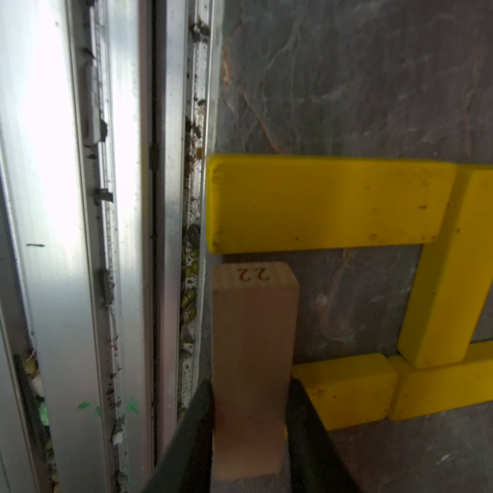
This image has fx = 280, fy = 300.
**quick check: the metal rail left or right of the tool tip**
left

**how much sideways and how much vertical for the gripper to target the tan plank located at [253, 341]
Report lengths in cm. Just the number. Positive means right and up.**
[+0.1, +2.6]

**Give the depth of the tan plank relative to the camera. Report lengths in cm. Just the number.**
8.3

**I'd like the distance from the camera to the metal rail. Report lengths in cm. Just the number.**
9.7

